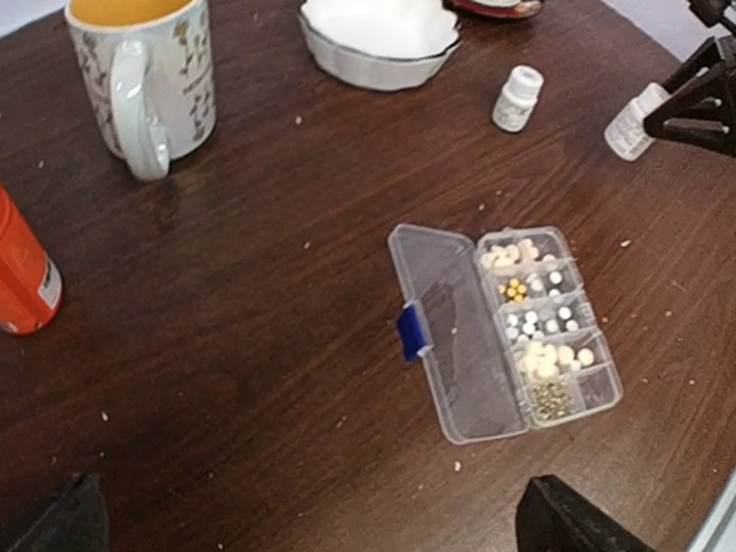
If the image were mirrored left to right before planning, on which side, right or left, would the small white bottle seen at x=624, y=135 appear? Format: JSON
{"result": "left"}

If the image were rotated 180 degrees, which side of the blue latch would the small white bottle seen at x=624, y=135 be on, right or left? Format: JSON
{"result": "left"}

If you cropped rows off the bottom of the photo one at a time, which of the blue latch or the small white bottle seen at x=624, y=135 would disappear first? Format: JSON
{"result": "the blue latch"}

